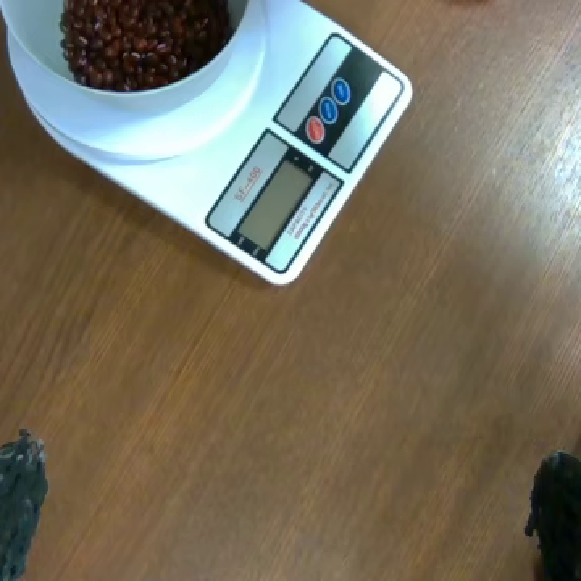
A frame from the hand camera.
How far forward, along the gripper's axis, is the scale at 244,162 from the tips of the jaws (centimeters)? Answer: Roughly 23.6 cm ahead of the tips.
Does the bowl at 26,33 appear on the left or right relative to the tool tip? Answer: Left for the bowl at 26,33.
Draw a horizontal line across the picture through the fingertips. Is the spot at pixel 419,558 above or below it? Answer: The spot at pixel 419,558 appears below the fingertips in the picture.
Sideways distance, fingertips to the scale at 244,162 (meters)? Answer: Approximately 0.031 m to the left.
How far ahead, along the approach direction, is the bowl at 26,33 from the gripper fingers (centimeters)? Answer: 20.6 cm.
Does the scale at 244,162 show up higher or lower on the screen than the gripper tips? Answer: In the frame, the scale at 244,162 appears higher than the gripper tips.
